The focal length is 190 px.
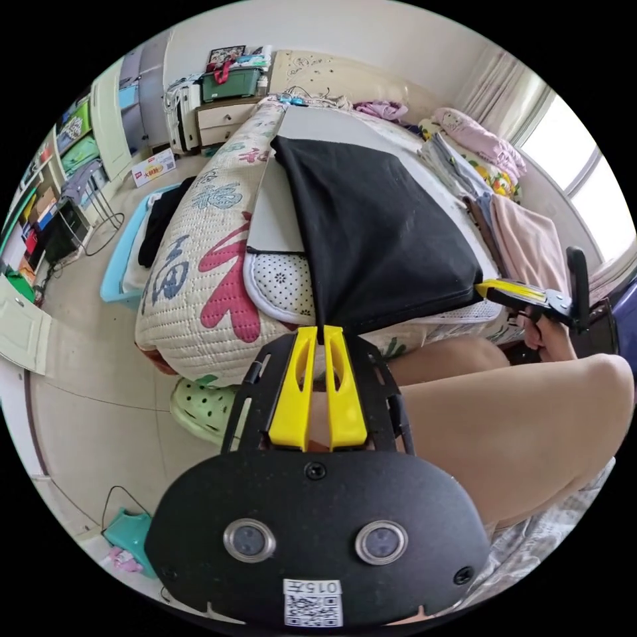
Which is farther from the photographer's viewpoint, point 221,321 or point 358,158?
point 358,158

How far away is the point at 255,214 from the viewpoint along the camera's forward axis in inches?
7.83

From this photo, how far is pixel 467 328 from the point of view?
25.7 cm

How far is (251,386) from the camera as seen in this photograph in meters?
0.079

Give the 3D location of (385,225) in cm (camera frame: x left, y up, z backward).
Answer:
(-8.3, 12.6, -21.1)

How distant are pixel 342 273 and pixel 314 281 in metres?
0.033

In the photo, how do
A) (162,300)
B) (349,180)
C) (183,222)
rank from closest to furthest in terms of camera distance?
1. (162,300)
2. (183,222)
3. (349,180)

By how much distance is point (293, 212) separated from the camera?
211mm

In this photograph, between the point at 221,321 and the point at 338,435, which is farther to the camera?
the point at 221,321

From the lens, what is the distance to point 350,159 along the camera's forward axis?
0.257 meters

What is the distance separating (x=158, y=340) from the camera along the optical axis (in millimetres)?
160

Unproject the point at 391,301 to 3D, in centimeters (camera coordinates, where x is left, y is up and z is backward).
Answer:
(-7.8, 2.5, -19.6)

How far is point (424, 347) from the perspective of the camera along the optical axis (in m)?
0.259

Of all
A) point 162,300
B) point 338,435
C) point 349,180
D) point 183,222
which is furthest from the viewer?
point 349,180

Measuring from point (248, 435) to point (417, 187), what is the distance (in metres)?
0.459

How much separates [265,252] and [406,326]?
0.190m

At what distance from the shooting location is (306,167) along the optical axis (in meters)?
0.229

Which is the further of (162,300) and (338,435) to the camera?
(162,300)

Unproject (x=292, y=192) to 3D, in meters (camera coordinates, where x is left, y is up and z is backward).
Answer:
(0.037, 0.176, -0.211)

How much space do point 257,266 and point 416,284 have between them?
0.585ft

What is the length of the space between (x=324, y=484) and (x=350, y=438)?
2.0cm

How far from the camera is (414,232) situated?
0.219 metres

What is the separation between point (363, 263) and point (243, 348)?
156mm
